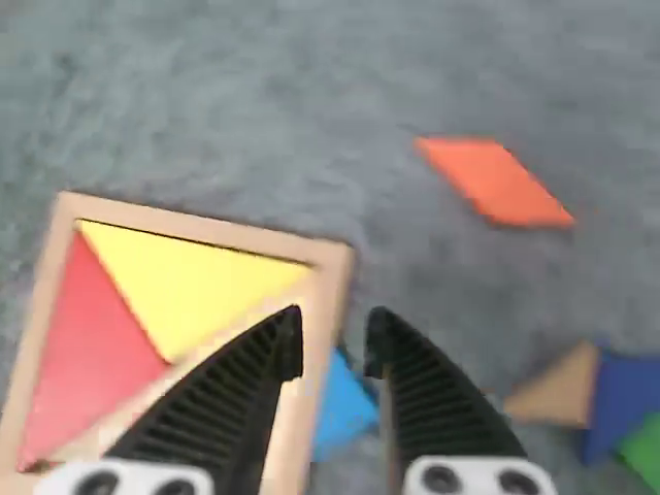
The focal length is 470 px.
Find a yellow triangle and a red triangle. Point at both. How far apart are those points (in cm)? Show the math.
Yellow triangle: at (184, 288), depth ≈ 19.9 cm
Red triangle: at (99, 358), depth ≈ 19.4 cm
Gap in the image plane ≈ 4.3 cm
Depth gap = 19.9 − 19.4 = 0.5 cm
Straight-line distance = √(gap in the image plane² + depth gap²) = √(4.3² + 0.5²) = 4.3 cm
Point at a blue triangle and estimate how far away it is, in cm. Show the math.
Pixel: (626, 396)
Edge pixels: (592, 404), (647, 415)
Size in the image = √((647 − 592)² + (415 − 404)²) = 56 px
True size ≈ 2.5 cm
Depth = focal length × true size ÷ size in the image = 470 × 2.5 ÷ 56 = 21.0 cm
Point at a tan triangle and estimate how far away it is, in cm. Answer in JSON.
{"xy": [558, 397], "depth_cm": 20.2}
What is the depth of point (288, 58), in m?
0.21
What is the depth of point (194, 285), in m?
0.20
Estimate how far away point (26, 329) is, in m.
0.19
